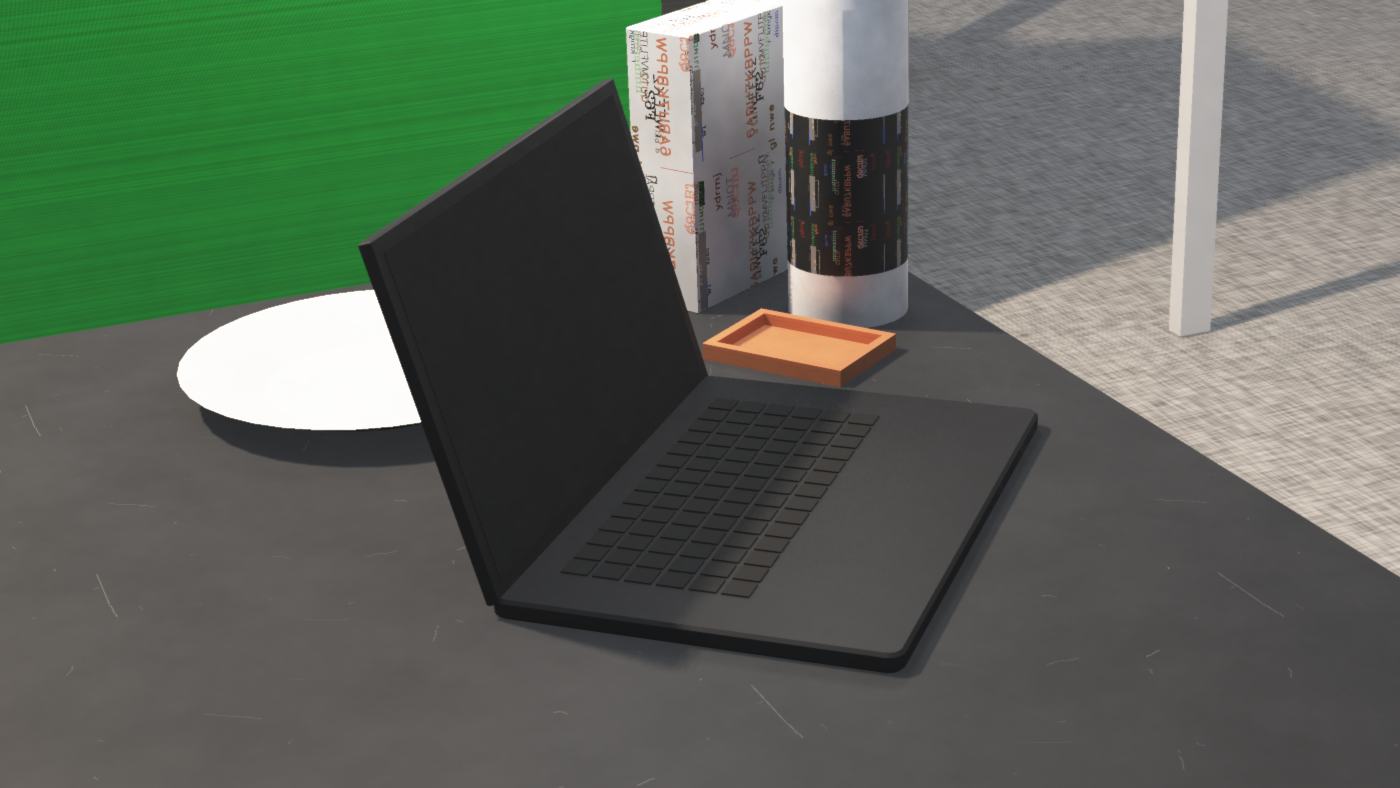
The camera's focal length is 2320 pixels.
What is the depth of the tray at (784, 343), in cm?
168.9
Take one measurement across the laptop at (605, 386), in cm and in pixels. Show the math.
Actual size ≈ 35.7 cm
Opposite edges: (394, 220), (921, 636)
Size in pixels = √((921 − 394)² + (636 − 220)²) = 671 px
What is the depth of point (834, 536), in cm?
133.1
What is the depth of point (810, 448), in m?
1.445
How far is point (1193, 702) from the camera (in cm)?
116.8
